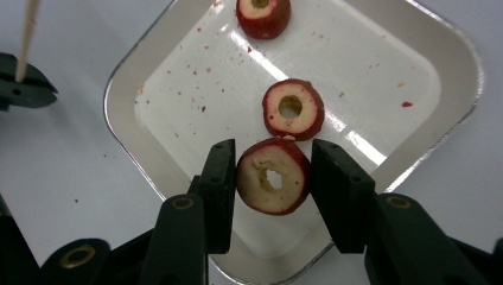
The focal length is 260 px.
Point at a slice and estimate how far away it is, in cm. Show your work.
Location: (274, 159)
Edges: (270, 214), (274, 138)
Apparent size = sqrt((274 - 270)^2 + (214 - 138)^2) = 76 px
Physical size ≈ 2.5 cm
Distance from the camera = focal length * physical size / apparent size = 260 * 2.5 / 76 = 8.6 cm
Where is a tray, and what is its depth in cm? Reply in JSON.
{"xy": [387, 61], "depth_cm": 12.9}
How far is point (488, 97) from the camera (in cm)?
11.8
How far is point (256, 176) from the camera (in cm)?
8.5
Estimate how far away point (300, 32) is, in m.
0.142
